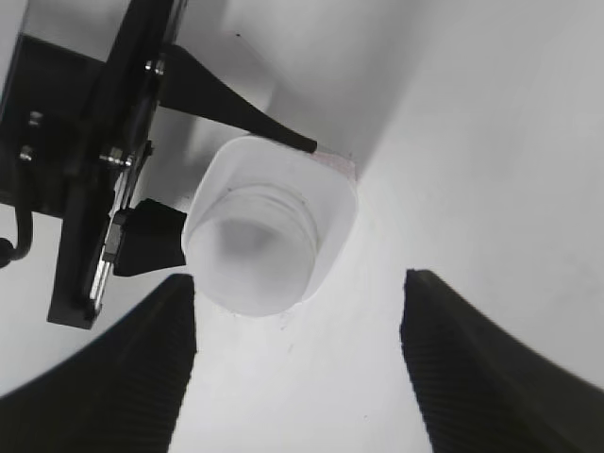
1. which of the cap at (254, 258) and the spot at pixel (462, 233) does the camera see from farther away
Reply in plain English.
For the cap at (254, 258) versus the spot at pixel (462, 233), the deeper object is the spot at pixel (462, 233).
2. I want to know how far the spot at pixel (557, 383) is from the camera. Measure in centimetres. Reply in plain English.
In camera coordinates, the spot at pixel (557, 383) has a depth of 7.1 centimetres.
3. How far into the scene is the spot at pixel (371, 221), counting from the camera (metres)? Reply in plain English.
Looking through the camera, the spot at pixel (371, 221) is about 0.253 metres away.
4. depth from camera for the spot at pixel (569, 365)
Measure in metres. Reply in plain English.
The range from the camera to the spot at pixel (569, 365) is 0.262 metres.
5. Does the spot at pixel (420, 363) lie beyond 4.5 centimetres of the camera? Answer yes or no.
Yes
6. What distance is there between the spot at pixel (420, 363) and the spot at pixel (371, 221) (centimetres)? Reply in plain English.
Straight-line distance, the spot at pixel (420, 363) to the spot at pixel (371, 221): 14.9 centimetres.
